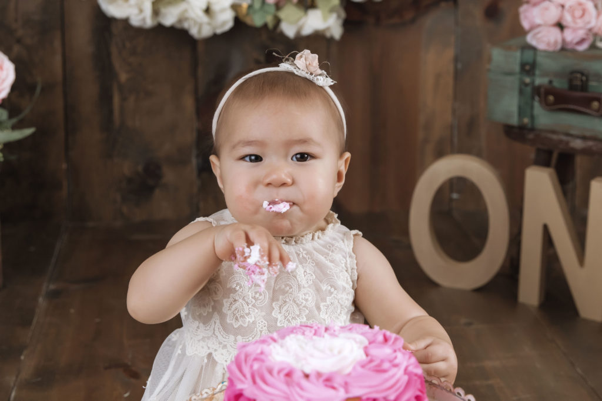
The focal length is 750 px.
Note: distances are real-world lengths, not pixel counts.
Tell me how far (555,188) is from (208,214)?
1.32 metres

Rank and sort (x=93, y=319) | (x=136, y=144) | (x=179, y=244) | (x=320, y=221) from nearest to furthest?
1. (x=179, y=244)
2. (x=320, y=221)
3. (x=93, y=319)
4. (x=136, y=144)

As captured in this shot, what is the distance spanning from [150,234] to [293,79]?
160 centimetres

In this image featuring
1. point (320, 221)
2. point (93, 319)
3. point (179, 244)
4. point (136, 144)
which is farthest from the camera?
point (136, 144)

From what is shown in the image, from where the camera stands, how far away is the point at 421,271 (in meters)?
2.39

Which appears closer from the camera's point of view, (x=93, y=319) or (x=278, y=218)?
(x=278, y=218)

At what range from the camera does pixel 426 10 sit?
9.00 ft

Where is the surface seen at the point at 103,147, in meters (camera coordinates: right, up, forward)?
(-0.72, 0.19, 2.71)

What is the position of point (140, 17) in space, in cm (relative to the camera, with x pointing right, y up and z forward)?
(-50, 57, 234)

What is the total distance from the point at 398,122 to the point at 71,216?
128cm

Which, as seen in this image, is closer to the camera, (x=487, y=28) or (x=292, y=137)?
(x=292, y=137)

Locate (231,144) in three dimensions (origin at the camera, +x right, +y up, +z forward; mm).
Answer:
(-110, 89, 1181)

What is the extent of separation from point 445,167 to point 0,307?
52.8 inches

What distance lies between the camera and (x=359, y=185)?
2.92 m

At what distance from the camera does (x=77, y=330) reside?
6.37 ft

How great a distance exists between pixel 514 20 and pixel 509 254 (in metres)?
0.88

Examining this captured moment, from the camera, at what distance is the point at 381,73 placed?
281 centimetres

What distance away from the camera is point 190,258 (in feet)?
3.55

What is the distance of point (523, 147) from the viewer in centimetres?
286

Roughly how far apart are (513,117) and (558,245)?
0.39 meters

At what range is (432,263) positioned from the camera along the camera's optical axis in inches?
89.9

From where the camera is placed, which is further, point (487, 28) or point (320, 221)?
point (487, 28)

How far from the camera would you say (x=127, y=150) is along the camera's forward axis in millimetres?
2732
